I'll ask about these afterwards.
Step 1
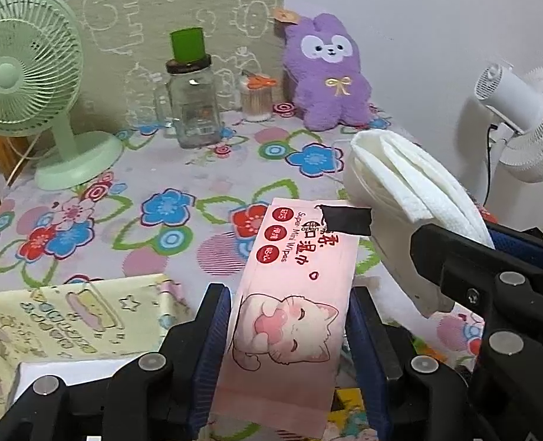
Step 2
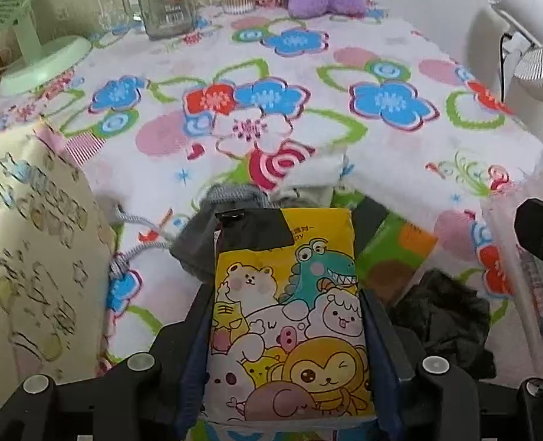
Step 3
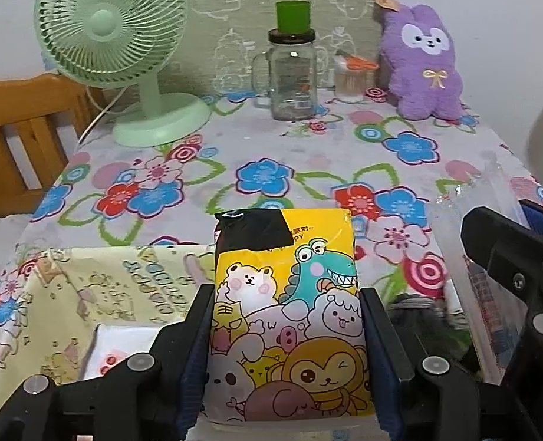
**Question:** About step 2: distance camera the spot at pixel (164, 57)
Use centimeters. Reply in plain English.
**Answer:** The spot at pixel (164, 57) sits about 41.5 cm away.

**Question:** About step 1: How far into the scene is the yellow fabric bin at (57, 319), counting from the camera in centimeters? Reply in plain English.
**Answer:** Close to 23.4 cm.

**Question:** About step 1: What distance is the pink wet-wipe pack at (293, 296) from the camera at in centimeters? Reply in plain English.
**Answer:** Looks like 12.0 cm.

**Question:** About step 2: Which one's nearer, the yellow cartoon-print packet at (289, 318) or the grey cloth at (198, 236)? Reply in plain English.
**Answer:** Closer: the yellow cartoon-print packet

